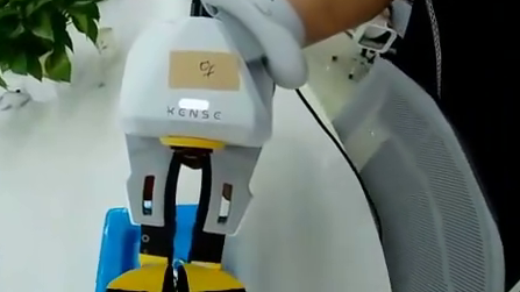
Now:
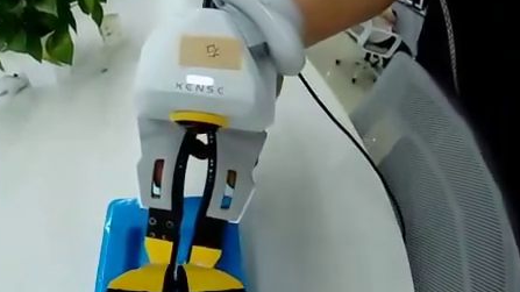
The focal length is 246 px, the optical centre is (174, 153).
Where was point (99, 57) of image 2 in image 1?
[96, 71]
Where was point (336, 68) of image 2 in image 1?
[333, 64]
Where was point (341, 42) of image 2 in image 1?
[337, 39]
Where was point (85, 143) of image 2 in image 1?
[85, 156]
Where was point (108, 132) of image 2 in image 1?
[106, 145]
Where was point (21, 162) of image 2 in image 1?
[28, 174]
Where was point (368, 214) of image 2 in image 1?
[344, 217]
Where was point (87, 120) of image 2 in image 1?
[87, 134]
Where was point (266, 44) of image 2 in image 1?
moved
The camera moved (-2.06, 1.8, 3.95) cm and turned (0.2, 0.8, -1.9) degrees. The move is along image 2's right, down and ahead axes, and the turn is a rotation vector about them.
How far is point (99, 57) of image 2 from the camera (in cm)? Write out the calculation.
Match in image 1: (96, 71)
Lens distortion: too large to triangulate
Depth by eye ≈ 58.5 cm
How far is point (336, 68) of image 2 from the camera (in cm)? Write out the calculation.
Match in image 1: (333, 64)
Lens distortion: too large to triangulate
Depth by eye ≈ 186.7 cm
